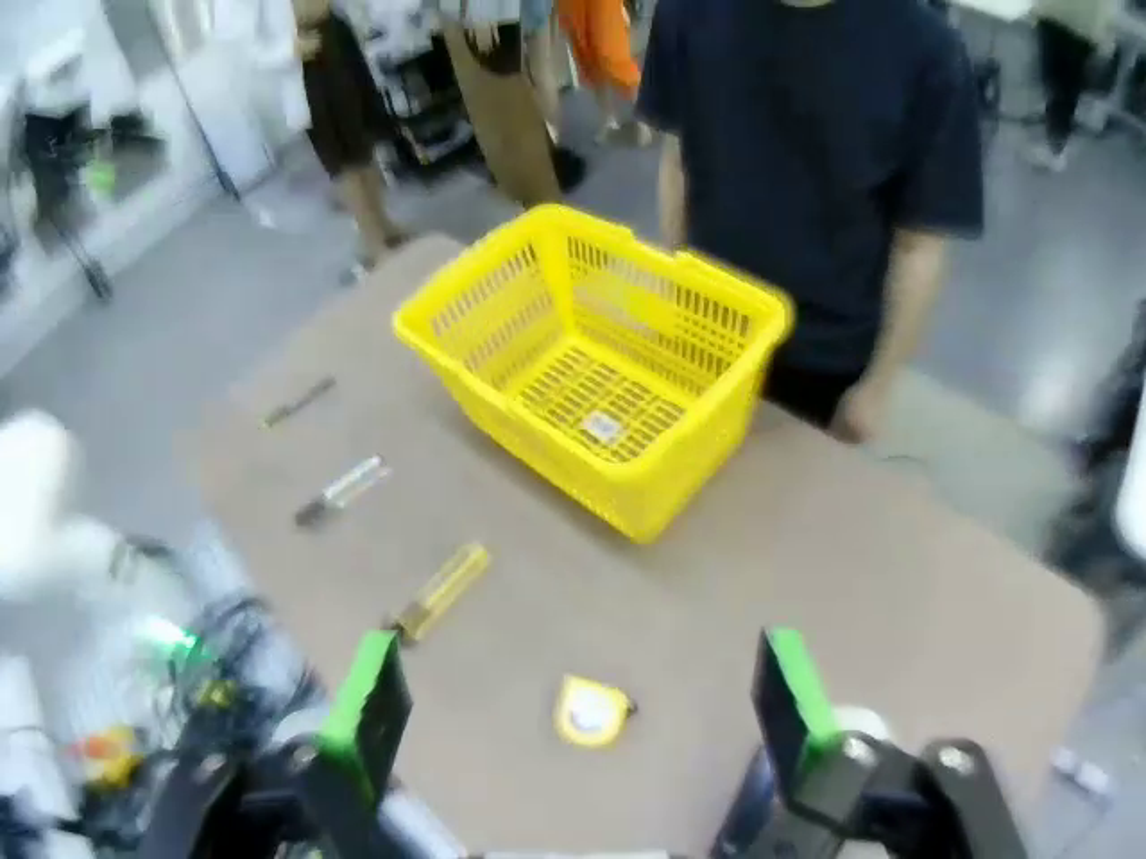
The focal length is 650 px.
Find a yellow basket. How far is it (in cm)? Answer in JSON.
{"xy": [606, 357], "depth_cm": 84.0}
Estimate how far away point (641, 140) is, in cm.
291.7
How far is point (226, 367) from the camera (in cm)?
232.1
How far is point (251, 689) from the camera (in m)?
0.794
